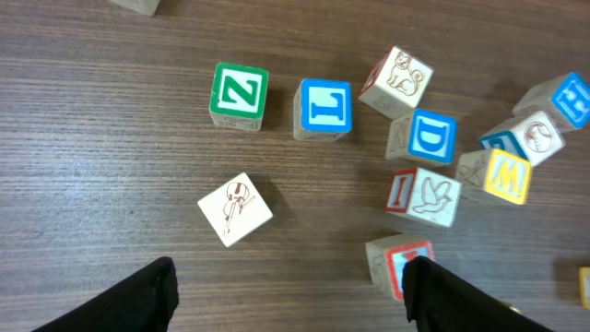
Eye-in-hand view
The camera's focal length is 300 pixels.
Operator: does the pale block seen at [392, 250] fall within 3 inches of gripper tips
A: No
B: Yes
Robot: A
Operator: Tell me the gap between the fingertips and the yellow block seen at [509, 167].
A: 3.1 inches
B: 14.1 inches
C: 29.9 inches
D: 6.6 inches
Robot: D
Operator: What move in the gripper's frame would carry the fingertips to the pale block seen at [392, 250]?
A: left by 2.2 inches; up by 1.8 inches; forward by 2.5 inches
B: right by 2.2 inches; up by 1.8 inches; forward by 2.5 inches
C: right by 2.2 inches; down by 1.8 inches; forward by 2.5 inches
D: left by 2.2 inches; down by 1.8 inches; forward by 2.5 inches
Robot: C
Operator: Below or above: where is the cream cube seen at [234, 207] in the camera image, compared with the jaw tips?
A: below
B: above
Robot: B
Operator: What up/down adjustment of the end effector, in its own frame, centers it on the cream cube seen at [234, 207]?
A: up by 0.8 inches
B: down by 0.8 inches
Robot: B
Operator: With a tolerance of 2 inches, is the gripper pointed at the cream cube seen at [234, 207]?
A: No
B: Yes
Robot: B
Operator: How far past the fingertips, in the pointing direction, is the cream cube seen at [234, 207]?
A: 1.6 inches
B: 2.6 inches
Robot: B
